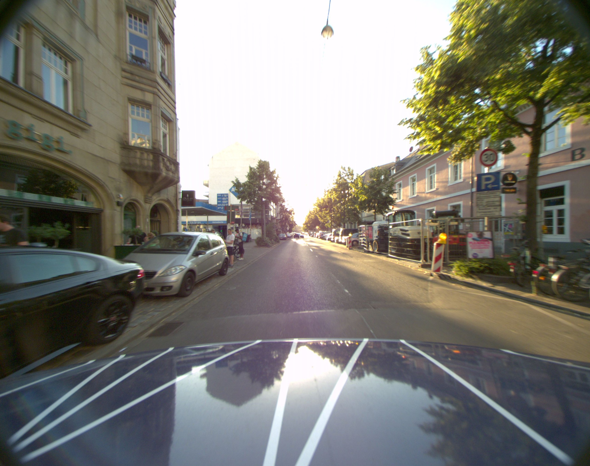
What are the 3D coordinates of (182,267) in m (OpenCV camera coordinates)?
(-2.75, 0.78, 5.03)

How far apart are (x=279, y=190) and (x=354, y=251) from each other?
32.8 feet

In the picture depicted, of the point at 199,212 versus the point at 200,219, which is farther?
the point at 200,219

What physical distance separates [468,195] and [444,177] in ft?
10.2

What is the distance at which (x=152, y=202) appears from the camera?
1048cm

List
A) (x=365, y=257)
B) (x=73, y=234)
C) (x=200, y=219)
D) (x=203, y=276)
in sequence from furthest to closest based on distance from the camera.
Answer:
(x=200, y=219), (x=365, y=257), (x=73, y=234), (x=203, y=276)

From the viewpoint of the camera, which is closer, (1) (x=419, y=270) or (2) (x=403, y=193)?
(1) (x=419, y=270)

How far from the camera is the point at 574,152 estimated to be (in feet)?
30.1

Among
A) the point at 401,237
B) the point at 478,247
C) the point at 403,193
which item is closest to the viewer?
the point at 478,247

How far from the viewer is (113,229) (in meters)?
8.18

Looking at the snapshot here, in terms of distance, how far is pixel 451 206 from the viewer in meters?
16.6

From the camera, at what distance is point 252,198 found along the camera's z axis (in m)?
20.4

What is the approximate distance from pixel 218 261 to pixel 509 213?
1594cm

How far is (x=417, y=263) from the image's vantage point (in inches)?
414

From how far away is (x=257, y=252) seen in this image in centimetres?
1710

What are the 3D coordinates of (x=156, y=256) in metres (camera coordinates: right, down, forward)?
(-3.55, 0.53, 5.28)

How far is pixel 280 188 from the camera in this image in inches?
916

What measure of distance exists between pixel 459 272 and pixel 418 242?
4.09 meters

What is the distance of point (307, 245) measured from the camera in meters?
23.6

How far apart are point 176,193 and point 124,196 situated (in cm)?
392

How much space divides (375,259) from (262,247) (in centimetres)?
1238

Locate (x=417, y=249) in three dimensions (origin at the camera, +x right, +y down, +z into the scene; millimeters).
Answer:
(7087, 822, 12080)

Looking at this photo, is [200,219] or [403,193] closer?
[403,193]
